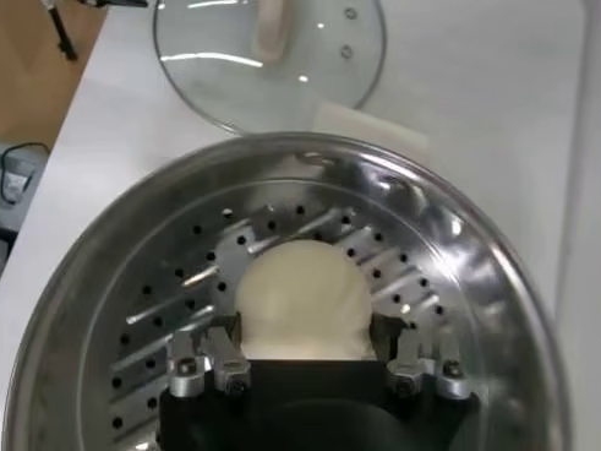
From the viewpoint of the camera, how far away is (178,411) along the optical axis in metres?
0.135

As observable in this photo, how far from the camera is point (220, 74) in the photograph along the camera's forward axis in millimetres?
470

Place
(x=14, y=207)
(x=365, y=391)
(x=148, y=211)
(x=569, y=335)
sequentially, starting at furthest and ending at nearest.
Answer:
(x=14, y=207) > (x=569, y=335) > (x=148, y=211) > (x=365, y=391)

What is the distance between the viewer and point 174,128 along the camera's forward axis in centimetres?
45.5

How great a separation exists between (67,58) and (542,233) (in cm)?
127.2

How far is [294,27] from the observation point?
49.2cm

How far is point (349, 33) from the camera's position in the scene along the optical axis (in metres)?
0.499

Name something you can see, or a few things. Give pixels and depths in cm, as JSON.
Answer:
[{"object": "perforated floor", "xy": [173, 306], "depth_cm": 27.9}]

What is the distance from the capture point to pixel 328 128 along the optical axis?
26.3 centimetres

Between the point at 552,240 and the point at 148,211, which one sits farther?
the point at 552,240

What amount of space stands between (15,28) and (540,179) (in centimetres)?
140.2

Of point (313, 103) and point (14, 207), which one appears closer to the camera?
point (313, 103)

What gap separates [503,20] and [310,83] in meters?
0.280

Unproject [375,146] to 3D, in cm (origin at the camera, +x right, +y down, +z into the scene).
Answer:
(4.6, -4.9, 25.1)

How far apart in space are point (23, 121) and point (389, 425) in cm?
130.8

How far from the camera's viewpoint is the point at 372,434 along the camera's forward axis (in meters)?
0.122

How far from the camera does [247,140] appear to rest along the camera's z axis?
0.768ft

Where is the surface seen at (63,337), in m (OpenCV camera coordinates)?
(-0.137, 0.065, 0.225)
